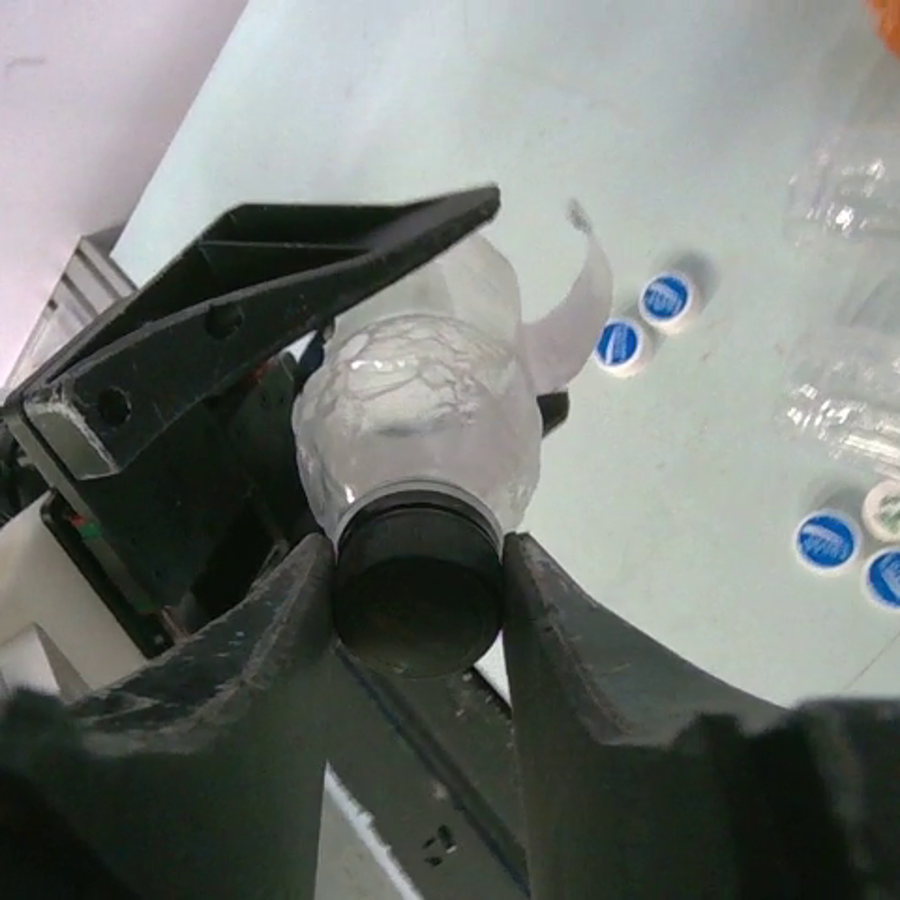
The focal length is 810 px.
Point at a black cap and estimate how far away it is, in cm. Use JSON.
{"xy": [419, 585], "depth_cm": 13.2}
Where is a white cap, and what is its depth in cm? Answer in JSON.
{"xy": [899, 505], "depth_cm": 35.8}
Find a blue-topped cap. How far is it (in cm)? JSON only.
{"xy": [899, 570], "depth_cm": 35.1}
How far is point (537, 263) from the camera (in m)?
0.492
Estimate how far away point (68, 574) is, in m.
0.179
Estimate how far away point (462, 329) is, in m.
0.180
